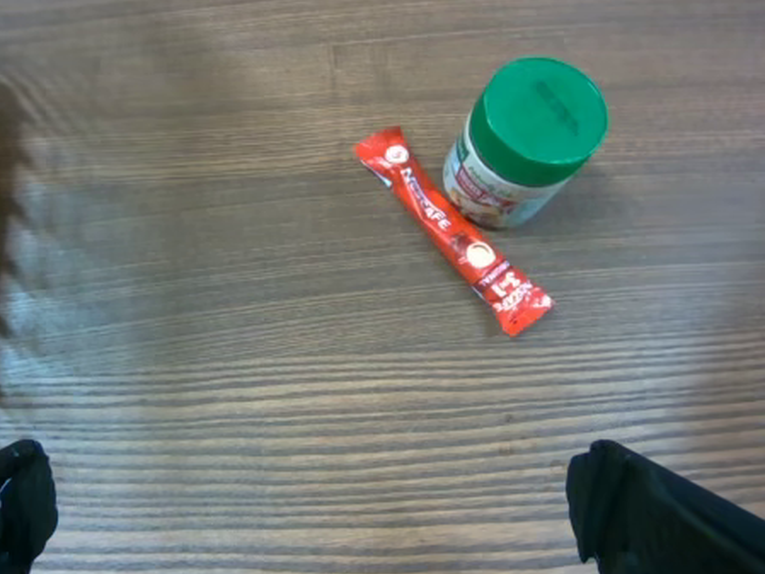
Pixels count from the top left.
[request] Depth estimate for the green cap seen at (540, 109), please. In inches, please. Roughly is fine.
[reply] roughly 11 in
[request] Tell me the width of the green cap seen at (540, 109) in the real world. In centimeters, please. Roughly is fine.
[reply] roughly 6 cm
